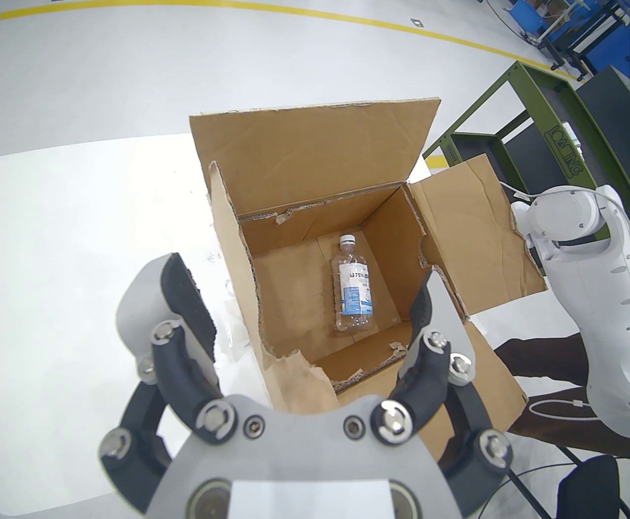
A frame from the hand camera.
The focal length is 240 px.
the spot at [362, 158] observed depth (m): 0.31
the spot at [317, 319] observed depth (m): 0.44
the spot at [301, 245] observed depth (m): 0.48
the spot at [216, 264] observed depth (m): 0.43
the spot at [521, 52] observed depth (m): 2.77
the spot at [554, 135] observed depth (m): 0.62
